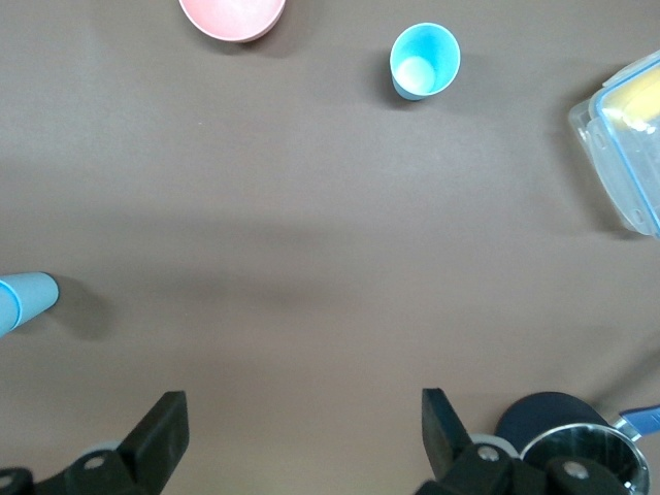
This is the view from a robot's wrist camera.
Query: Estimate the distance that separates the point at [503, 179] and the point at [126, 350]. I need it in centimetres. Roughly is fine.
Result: About 61 centimetres, straight-line.
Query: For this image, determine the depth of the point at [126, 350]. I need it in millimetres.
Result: Its depth is about 613 millimetres.
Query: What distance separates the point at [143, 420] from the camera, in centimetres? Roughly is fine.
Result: Estimated at 13 centimetres.
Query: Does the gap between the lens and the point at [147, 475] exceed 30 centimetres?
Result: no
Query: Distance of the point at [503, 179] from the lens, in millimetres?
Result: The depth is 536 millimetres.
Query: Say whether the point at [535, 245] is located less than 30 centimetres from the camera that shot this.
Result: no
